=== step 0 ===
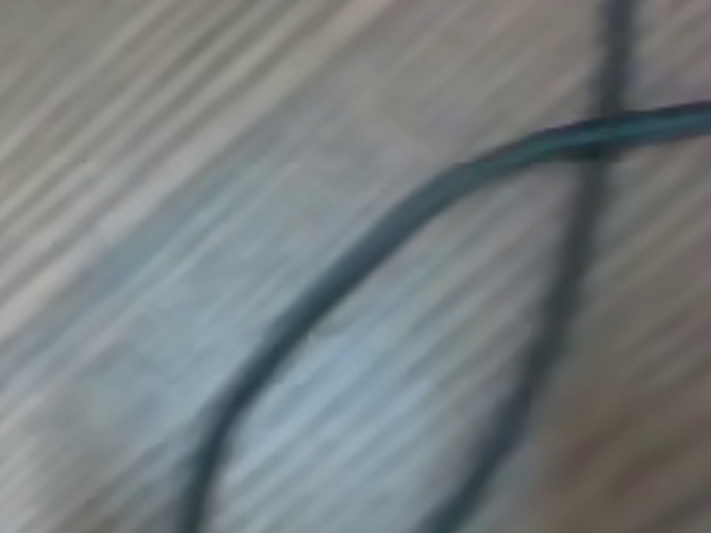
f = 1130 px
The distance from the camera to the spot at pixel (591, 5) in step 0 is 7.6 inches.
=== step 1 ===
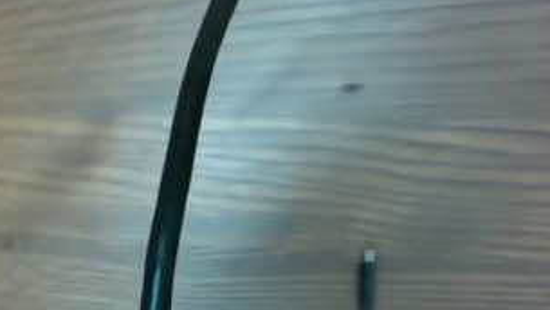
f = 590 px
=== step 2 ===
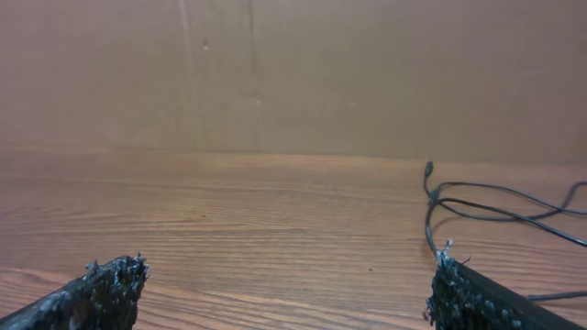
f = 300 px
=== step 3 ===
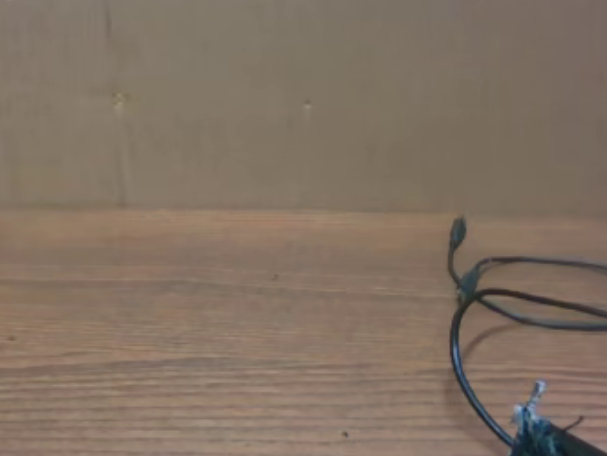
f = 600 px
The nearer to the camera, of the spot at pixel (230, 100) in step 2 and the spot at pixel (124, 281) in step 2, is the spot at pixel (124, 281) in step 2.
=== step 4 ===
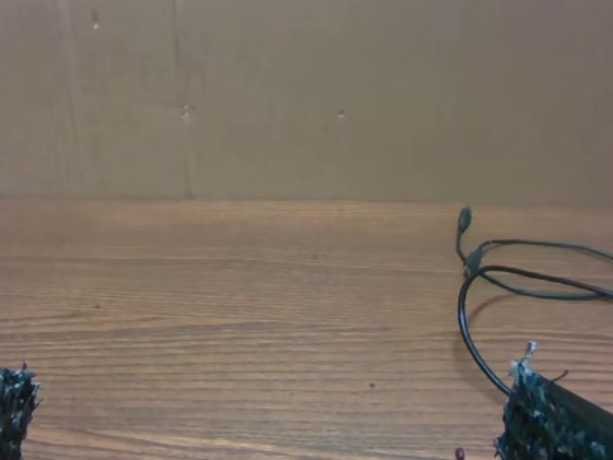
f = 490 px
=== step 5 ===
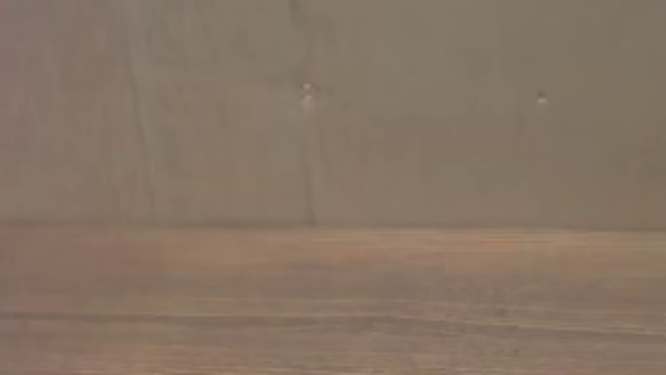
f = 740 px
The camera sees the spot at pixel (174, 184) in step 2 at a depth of 21.2 inches.
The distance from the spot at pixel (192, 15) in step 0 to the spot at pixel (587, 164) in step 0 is 2.7 inches.
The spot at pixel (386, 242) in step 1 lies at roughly 13.1 inches from the camera.
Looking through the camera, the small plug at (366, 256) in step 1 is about 13.1 inches away.
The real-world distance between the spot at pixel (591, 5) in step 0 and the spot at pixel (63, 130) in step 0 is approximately 3.5 inches.
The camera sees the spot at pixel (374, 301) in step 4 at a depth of 17.3 inches.
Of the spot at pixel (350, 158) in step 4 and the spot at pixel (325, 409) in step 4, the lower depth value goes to the spot at pixel (325, 409) in step 4.
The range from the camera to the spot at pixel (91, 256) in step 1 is 13.1 inches.
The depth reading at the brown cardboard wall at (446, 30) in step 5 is 22.8 inches.
